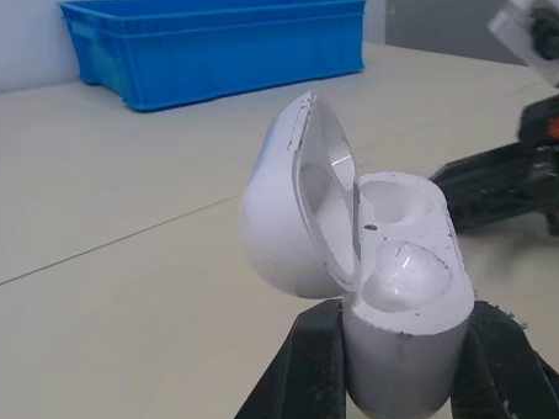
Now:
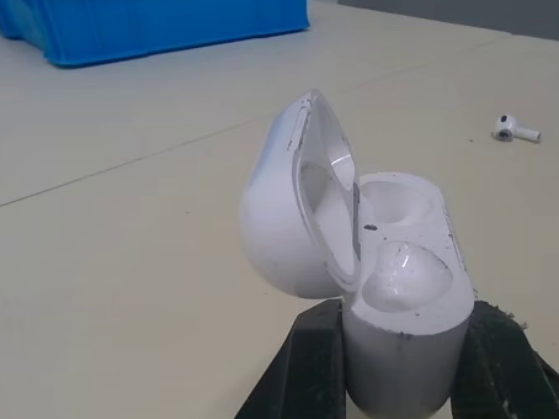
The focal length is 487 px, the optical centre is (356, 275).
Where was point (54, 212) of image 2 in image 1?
[144, 254]
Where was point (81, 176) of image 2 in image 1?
[166, 219]
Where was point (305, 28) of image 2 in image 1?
[360, 70]
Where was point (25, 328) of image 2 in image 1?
[129, 369]
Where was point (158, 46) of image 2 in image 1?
[224, 89]
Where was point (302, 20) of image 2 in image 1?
[357, 62]
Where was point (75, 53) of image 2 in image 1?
[151, 98]
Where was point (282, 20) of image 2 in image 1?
[339, 62]
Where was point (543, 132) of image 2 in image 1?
out of view
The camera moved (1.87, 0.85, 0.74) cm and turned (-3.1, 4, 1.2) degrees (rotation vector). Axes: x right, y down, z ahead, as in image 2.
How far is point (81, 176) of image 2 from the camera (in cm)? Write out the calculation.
Match in image 1: (166, 219)
Lens distortion: small
Without the rotation = (166, 219) rotated by (3.1, -4, -1.2) degrees = (123, 194)
Parallax in x = 123 - 81 = 42 px
Pixels from centre = 123 - 356 = -233 px
Depth = (focal length × move right - pixels from centre × move ahead) / parallax = (487 × 1.87 - (-233) × 0.74) / 42 = (910.69 - (-172.42)) / 42 = 1083.11 / 42 = 25.8 cm
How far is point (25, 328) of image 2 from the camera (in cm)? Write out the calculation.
Match in image 1: (129, 369)
Lens distortion: small
Without the rotation = (129, 369) rotated by (3.1, -4, -1.2) degrees = (90, 350)
Parallax in x = 90 - 25 = 65 px
Pixels from centre = 90 - 356 = -266 px
Depth = (focal length × move right - pixels from centre × move ahead) / parallax = (487 × 1.87 - (-266) × 0.74) / 65 = (910.69 - (-196.84)) / 65 = 1107.53 / 65 = 17.0 cm
